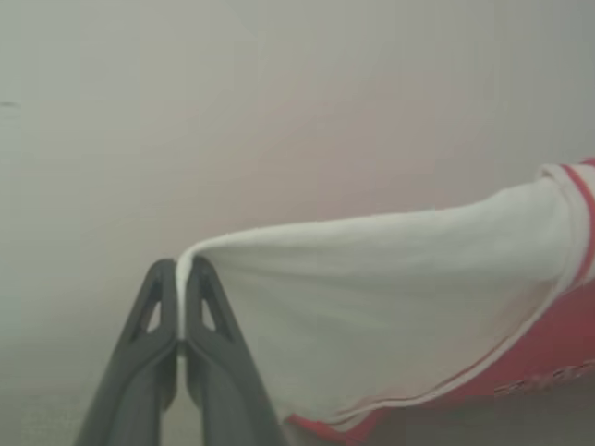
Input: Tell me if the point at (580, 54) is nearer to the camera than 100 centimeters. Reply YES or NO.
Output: YES.
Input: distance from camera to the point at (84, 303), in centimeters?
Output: 41.1 centimeters.
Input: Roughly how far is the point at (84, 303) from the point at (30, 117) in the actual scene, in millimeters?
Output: 182 millimeters.
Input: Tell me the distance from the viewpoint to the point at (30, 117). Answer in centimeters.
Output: 33.9 centimeters.
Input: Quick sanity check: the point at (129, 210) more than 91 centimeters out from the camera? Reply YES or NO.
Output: NO.
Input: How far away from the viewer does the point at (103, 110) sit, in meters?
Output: 0.356 meters.
